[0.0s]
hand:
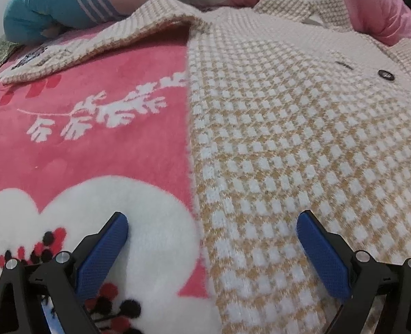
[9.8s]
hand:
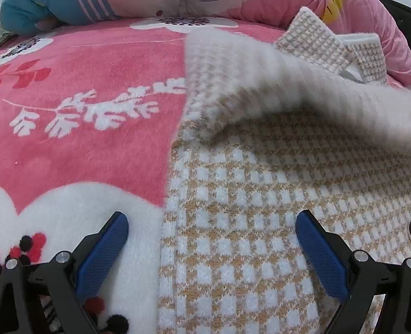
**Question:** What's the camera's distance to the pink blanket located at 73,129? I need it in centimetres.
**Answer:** The camera is 13.9 centimetres from the pink blanket located at 73,129.

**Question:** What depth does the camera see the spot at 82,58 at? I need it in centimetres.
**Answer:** That's 22.5 centimetres.

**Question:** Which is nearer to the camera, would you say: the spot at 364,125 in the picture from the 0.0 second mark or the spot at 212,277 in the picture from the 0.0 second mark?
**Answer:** The spot at 212,277 in the picture from the 0.0 second mark is closer.

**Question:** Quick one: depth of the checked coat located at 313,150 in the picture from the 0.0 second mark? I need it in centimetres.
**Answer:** About 12.3 centimetres from the camera.

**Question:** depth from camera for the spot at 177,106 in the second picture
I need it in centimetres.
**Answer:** Roughly 16.7 centimetres.

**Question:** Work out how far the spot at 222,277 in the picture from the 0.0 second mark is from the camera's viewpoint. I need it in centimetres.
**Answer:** Roughly 8.5 centimetres.

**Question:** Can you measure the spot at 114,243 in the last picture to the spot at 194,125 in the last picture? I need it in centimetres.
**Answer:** I get 8.6 centimetres.

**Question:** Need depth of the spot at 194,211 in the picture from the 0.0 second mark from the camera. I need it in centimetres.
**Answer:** 11.3 centimetres from the camera.

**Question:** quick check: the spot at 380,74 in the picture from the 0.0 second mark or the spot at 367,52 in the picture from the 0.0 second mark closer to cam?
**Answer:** The spot at 380,74 in the picture from the 0.0 second mark is in front.

